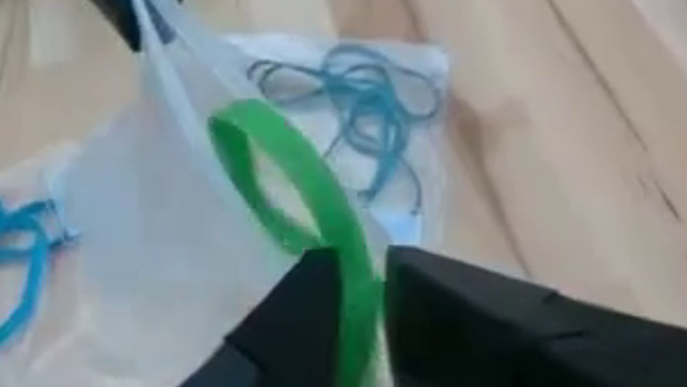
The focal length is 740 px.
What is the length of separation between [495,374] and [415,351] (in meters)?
0.021

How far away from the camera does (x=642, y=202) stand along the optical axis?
0.369 m

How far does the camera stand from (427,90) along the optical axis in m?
0.405

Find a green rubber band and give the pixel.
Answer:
(289, 198)

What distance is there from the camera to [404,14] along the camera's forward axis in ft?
1.436

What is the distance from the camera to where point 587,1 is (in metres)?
0.444

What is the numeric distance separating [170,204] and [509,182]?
0.550 feet

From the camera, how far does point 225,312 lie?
332 mm

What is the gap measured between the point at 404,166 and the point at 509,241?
0.063 meters

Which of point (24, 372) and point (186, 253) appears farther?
point (186, 253)

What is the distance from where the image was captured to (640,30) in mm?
431

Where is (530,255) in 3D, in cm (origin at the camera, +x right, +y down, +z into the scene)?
(8.5, 2.8, 35.2)

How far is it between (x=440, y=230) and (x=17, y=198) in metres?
0.210

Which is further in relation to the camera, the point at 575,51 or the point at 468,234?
the point at 575,51

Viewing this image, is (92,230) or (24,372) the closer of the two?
(24,372)

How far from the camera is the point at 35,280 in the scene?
13.17 inches

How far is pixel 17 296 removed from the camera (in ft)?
1.094

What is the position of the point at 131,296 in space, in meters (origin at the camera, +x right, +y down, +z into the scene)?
(-0.097, 0.047, 0.335)
